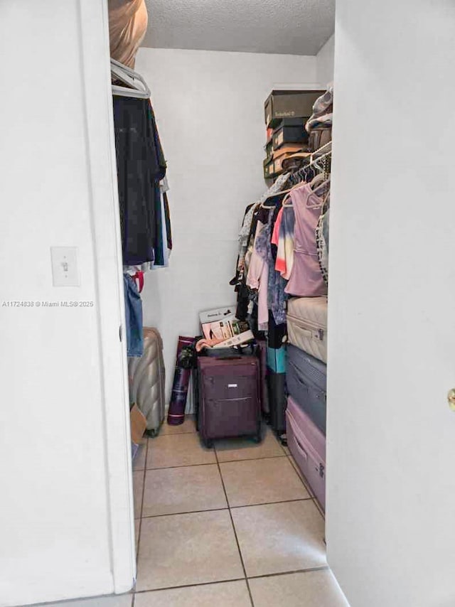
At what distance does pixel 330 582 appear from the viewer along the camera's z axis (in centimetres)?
151

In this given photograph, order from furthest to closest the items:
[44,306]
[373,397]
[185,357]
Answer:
[185,357] → [44,306] → [373,397]

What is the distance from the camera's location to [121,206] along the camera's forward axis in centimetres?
157

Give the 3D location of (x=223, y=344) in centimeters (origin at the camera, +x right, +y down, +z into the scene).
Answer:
(-3, 29, 284)

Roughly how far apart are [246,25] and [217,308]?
1931 millimetres

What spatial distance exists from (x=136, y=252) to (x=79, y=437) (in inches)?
28.0

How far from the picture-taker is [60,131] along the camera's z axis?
1.28 m

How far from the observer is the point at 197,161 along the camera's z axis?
3.03m

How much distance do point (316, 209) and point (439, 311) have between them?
1.34m

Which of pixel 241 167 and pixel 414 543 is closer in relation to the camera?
pixel 414 543

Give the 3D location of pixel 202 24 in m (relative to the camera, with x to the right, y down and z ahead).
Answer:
(-0.16, -1.80, 2.60)

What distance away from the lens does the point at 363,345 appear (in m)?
1.19

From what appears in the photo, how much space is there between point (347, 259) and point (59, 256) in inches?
36.9

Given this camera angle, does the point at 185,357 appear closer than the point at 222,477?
No

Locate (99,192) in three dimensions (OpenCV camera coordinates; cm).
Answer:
(-42, -36, 132)

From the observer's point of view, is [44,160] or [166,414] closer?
[44,160]

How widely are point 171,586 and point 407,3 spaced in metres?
1.94

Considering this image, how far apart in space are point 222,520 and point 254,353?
45.4 inches

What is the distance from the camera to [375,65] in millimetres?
1062

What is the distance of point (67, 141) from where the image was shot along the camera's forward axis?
1.29 m

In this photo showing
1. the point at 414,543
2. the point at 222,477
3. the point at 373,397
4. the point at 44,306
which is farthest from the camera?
the point at 222,477

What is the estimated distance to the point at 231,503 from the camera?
2.00 metres

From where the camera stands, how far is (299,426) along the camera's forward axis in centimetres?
219
